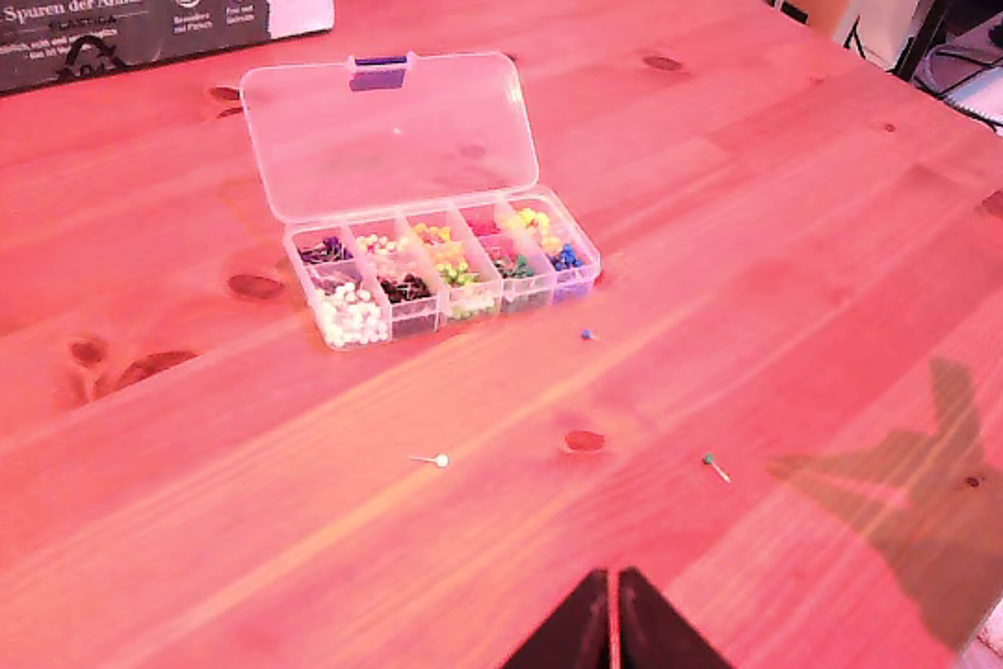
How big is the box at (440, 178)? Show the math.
Real span ~ 12.6 cm
Opposite edges: (277, 215), (536, 158)
Span in pixels = sqrt((536 - 277)**2 + (215 - 158)**2) = 265 px
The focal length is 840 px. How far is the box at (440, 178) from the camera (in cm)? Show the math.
Depth = focal length * real span / span in pixels = 840 * 12.6 / 265 = 39.9 cm
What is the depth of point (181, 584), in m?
0.261
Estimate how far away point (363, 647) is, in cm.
25.8
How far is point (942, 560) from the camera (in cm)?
32.3
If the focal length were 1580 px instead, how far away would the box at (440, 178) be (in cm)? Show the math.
Depth = focal length * real span / span in pixels = 1580 * 12.6 / 265 = 75.1 cm
